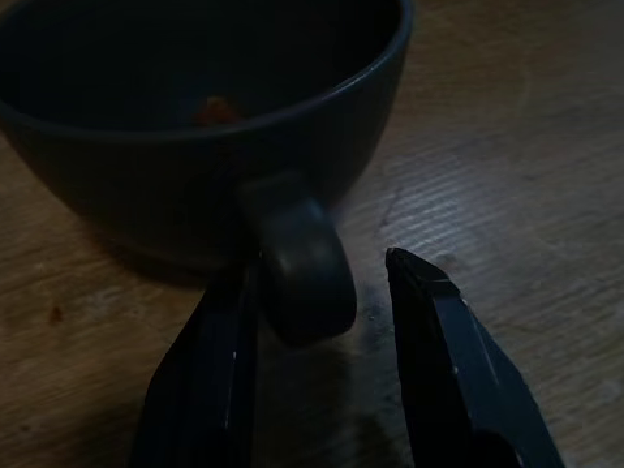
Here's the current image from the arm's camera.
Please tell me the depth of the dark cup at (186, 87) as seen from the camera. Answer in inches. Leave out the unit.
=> 6.9
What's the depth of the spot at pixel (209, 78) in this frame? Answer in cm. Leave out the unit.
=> 17.6
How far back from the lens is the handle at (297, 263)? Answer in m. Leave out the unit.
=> 0.092
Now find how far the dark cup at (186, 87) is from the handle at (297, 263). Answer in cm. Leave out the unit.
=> 10.6
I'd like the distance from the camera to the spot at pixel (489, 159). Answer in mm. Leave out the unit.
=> 183
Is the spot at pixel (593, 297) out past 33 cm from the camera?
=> no
